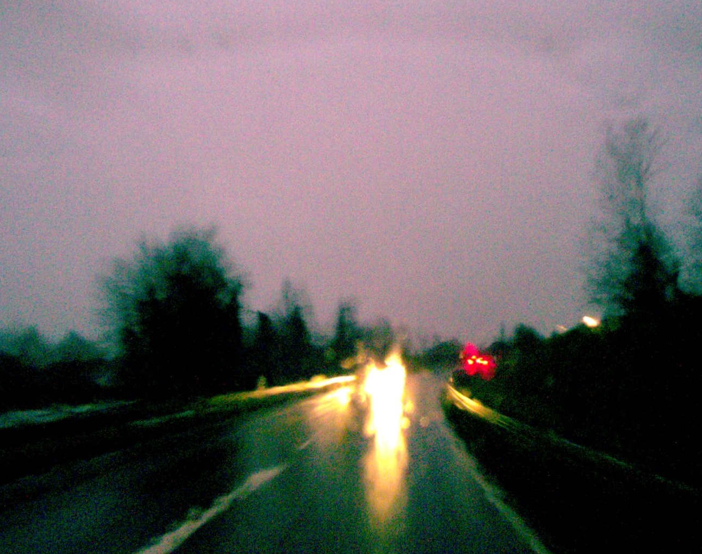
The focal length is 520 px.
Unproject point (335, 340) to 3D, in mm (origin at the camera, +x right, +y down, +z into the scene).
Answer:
(-1493, 6472, 53106)

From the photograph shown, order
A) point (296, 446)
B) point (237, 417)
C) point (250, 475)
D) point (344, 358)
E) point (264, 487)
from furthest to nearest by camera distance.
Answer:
point (344, 358), point (237, 417), point (296, 446), point (250, 475), point (264, 487)

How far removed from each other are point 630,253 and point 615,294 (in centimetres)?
515

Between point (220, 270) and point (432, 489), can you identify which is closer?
point (432, 489)

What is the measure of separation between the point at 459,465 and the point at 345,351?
4510 cm

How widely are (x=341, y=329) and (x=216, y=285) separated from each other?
29212 millimetres

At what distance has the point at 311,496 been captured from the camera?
6.20 metres

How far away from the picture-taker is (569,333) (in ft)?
94.5

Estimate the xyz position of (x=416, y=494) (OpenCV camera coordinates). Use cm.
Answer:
(82, 265, 614)

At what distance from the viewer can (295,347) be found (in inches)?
1523

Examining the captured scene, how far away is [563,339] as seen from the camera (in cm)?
2905

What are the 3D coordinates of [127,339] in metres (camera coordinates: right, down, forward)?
(-18.34, 5.20, 43.95)

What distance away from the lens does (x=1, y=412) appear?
978 inches

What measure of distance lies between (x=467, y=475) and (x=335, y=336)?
46.1 metres

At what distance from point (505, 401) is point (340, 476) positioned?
18.5 m

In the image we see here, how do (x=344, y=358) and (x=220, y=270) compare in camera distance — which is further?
(x=344, y=358)

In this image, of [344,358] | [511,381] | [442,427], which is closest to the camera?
[442,427]

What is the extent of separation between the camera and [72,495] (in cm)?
638

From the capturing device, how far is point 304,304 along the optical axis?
129ft

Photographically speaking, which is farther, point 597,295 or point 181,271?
point 597,295

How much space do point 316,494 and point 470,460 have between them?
331 cm

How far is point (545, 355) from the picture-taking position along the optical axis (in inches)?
1117

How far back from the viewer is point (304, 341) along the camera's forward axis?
3868cm
